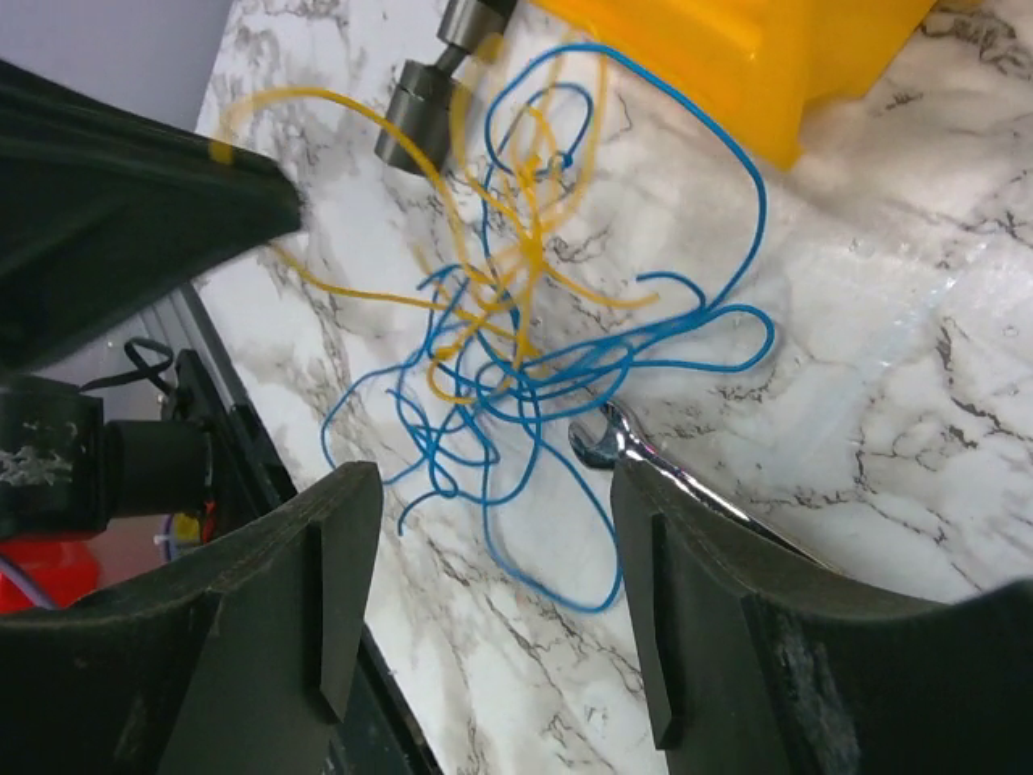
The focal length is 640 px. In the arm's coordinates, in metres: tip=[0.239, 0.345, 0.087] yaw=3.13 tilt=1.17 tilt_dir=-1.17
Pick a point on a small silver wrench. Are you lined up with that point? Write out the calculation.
Small silver wrench: at (622, 439)
Going straight down, the gripper lands at: (657, 474)
Offset right in the image ≈ -0.010 m
Offset up in the image ≈ 0.012 m
Image right, in the arm's axes = (cos(yaw), sin(yaw)) = (cos(3.13), sin(3.13)) = (-1.000, 0.012)
Image up, in the arm's axes = (-sin(yaw), cos(yaw)) = (-0.012, -1.000)
Move = offset right × image right + offset up × image up = -0.010 × (-1.000, 0.012) + 0.012 × (-0.012, -1.000) = (0.010, -0.012) m
Goal = tip + move = (0.239, 0.345) + (0.010, -0.012) = (0.249, 0.333) m
Distance to move = √(0.010² + (-0.012)²) = 0.016 m
Lined up (within 0.02 m)? 0.016 < 0.02, so yes
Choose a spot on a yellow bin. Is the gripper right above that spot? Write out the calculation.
Yellow bin: at (754, 60)
Going straight down, the gripper lands at: (657, 474)
Offset right in the image ≈ 0.059 m
Offset up in the image ≈ 0.089 m
Image right, in the arm's axes = (cos(yaw), sin(yaw)) = (cos(3.13), sin(3.13)) = (-1.000, 0.012)
Image up, in the arm's axes = (-sin(yaw), cos(yaw)) = (-0.012, -1.000)
Move = offset right × image right + offset up × image up = 0.059 × (-1.000, 0.012) + 0.089 × (-0.012, -1.000) = (-0.060, -0.088) m
Goal = tip + move = (0.239, 0.345) + (-0.060, -0.088) = (0.179, 0.257) m
Distance to move = √((-0.060)² + (-0.088)²) = 0.107 m
Lined up (within 0.02 m)? 0.107 ≥ 0.02, so no
